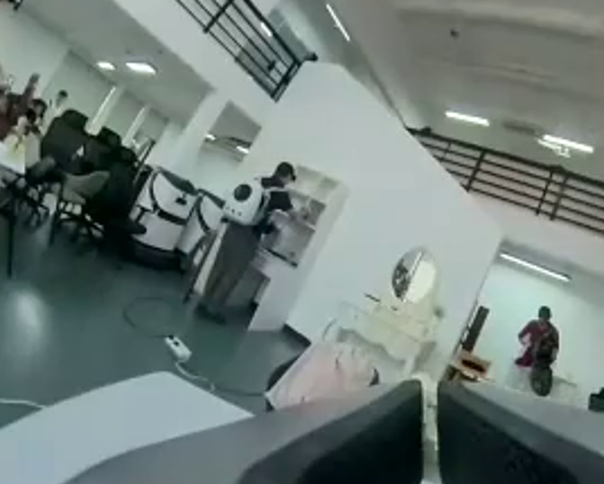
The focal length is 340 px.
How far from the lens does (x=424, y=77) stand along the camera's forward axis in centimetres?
655.1

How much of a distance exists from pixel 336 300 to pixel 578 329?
3.673 metres

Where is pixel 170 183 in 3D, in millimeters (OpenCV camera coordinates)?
(-1457, -618, 3831)

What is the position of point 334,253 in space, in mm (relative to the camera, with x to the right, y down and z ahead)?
(349, 125, 3775)

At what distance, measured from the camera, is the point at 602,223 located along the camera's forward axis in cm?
341.5

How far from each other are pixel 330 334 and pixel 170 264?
6.757 ft

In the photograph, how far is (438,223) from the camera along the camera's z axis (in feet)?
10.900

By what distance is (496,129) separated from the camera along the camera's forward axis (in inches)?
249.26

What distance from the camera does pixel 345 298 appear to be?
3.570m

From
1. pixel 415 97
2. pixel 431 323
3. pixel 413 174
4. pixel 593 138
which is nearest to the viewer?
pixel 431 323

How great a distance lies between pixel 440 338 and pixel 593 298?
3.045 m

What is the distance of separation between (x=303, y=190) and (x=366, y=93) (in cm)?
154.2

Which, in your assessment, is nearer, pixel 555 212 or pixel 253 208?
pixel 253 208

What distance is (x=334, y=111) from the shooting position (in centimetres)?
428.8

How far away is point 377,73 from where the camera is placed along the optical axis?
616.3 cm

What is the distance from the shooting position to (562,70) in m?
4.174

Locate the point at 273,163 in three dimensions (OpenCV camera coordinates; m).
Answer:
(-0.394, -1.033, 4.574)

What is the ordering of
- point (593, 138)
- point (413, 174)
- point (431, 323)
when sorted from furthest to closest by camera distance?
point (593, 138), point (413, 174), point (431, 323)

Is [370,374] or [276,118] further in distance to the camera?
[276,118]

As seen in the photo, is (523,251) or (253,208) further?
(523,251)

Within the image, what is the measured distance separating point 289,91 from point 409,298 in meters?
3.543

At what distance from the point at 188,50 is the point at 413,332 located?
408.3 centimetres

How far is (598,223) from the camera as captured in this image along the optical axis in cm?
345.4
